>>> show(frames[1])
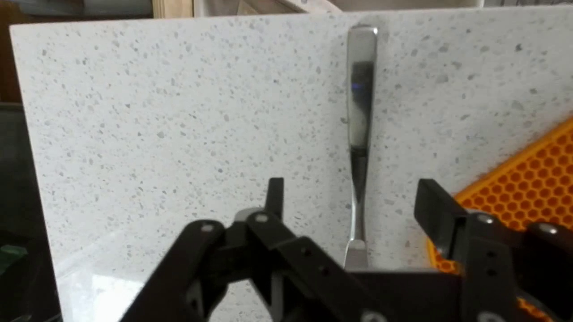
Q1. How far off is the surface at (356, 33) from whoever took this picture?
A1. about 17.1 centimetres

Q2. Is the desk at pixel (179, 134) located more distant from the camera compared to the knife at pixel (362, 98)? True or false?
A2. true

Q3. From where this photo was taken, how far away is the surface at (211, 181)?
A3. about 21.4 centimetres

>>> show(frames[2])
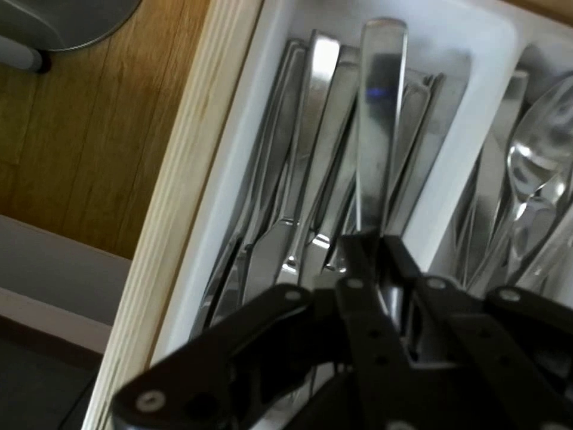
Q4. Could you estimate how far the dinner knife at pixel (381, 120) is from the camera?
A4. about 16.4 centimetres

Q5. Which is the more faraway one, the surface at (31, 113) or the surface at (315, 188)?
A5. the surface at (31, 113)

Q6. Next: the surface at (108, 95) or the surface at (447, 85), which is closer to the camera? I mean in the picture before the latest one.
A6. the surface at (447, 85)

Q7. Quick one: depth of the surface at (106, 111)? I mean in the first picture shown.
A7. about 22.0 centimetres

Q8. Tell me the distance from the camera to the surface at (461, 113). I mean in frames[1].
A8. about 16.9 centimetres

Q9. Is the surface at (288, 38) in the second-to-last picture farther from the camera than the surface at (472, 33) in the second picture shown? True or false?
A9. false

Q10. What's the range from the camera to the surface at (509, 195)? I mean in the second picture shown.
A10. about 25.5 centimetres

